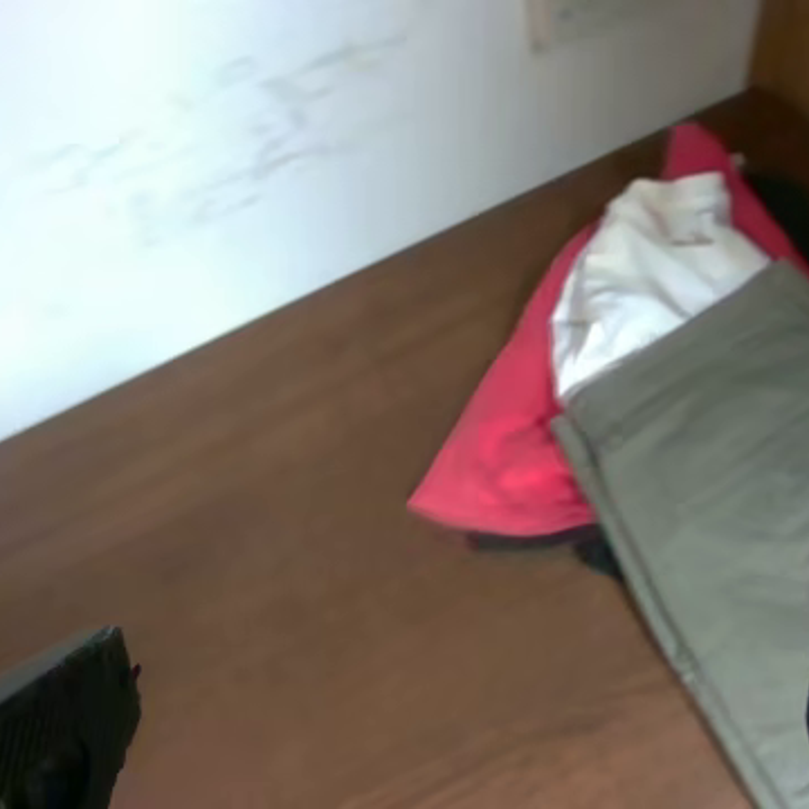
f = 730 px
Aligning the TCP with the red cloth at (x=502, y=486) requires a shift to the right.
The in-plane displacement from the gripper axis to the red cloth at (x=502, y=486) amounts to 1.8 cm right and 19.4 cm down.
